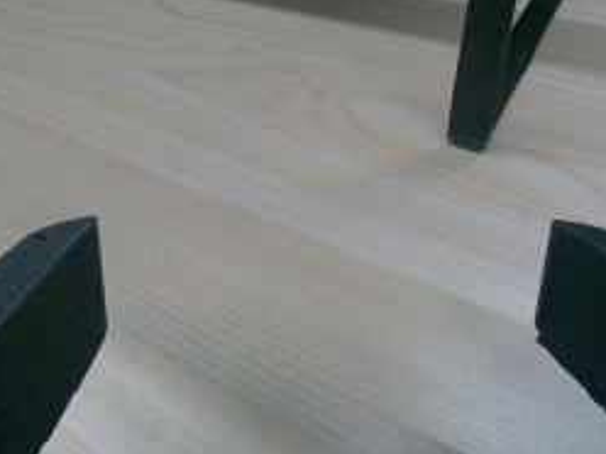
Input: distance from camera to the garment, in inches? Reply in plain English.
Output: I can't see the garment here.
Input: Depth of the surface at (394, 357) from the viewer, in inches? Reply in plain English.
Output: About 4.0 inches.
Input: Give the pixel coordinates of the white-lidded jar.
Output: There isn't a white-lidded jar in this view.
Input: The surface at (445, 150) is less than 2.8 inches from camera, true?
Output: No.
